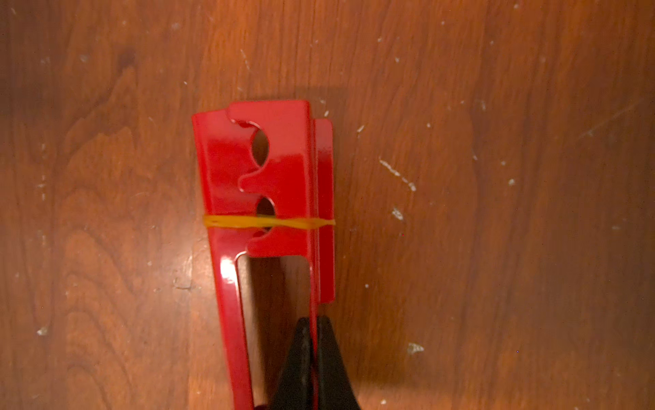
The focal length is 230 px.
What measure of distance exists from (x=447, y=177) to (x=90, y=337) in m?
0.18

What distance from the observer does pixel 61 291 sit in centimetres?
10.6

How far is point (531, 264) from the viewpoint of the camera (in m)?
0.10

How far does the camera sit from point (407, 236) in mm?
100

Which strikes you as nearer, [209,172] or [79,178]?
[209,172]

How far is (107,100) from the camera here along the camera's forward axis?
99 mm

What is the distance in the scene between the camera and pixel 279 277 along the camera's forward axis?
10.1cm

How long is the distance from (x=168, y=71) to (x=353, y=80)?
0.258 ft

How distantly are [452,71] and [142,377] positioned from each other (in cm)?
18.8

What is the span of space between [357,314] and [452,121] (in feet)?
0.29

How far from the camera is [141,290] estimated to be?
0.10 m

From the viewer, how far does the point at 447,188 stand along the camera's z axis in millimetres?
98

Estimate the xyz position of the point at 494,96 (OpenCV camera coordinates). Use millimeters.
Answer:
(72, -41, 95)

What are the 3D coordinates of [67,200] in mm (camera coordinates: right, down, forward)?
(-113, -1, 103)

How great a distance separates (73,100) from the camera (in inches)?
3.92

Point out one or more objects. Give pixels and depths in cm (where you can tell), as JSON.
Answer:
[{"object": "yellow rubber band", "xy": [231, 221]}, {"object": "red pruning pliers", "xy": [277, 185], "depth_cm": 7.8}, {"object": "wooden desk", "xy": [497, 212], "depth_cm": 9.8}]

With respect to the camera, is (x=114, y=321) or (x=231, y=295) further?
(x=114, y=321)

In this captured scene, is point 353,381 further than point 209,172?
Yes
